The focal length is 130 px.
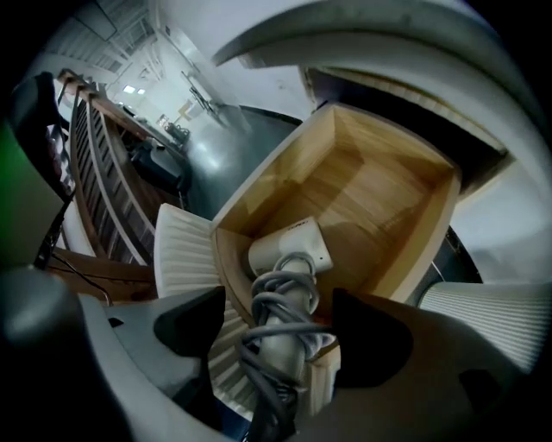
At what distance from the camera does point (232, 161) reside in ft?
3.90

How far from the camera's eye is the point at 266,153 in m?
1.08

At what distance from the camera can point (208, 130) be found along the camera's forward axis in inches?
65.06

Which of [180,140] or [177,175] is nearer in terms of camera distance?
[177,175]

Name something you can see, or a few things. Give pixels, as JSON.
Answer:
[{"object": "white hair dryer", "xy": [291, 249]}, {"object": "open wooden drawer", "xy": [379, 199]}]

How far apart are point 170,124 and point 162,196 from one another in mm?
1743

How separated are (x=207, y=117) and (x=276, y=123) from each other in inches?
69.24

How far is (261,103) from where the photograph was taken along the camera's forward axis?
1.15 meters

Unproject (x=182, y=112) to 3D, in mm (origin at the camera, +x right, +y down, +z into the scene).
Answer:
(-2303, -2590, 2185)

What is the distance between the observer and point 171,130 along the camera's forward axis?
5.089 feet

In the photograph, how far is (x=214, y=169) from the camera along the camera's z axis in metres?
1.24

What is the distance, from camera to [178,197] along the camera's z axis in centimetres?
109.4

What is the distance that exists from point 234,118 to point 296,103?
110.7 cm

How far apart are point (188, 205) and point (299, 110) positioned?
135.0cm

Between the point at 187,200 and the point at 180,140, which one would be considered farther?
the point at 180,140

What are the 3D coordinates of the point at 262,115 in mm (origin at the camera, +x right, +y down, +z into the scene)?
(-182, -1263, 1321)

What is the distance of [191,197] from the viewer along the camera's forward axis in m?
1.20
